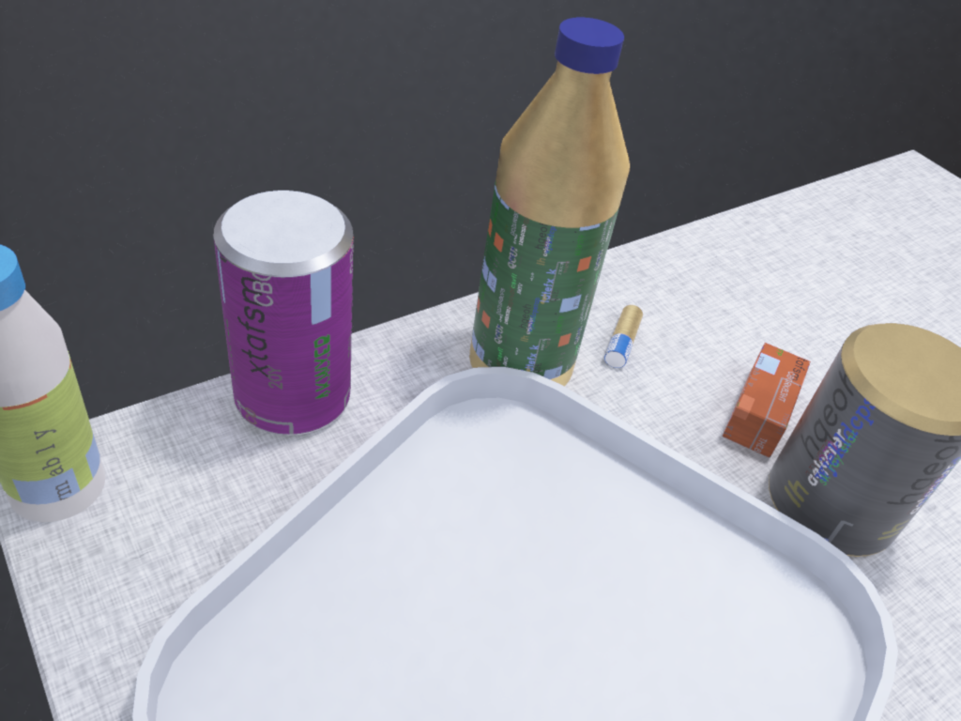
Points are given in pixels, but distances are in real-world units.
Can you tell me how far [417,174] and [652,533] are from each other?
6.692 ft

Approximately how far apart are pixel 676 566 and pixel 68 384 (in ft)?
1.006

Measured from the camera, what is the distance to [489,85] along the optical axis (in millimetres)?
2798

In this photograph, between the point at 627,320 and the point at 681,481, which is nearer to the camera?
the point at 681,481

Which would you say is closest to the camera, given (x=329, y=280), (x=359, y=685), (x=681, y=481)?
(x=359, y=685)

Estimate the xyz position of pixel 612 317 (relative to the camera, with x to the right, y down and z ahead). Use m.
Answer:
(0.089, -0.029, 0.582)

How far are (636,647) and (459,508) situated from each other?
113 mm

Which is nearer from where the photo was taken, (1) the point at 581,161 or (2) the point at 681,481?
(1) the point at 581,161

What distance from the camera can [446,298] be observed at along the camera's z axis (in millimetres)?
2028

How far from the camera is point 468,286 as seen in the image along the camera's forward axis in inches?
81.38

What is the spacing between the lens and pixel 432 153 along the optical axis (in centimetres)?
246.9

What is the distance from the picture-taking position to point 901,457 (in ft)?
1.324

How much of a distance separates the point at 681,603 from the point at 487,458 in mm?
128

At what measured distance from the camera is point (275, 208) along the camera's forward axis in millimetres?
422

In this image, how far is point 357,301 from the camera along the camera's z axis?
6.501 feet

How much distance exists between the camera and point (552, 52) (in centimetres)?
303.1

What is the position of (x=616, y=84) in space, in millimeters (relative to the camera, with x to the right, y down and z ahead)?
(460, -934, 2910)

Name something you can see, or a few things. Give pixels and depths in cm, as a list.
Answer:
- battery [623, 336]: 54.8 cm
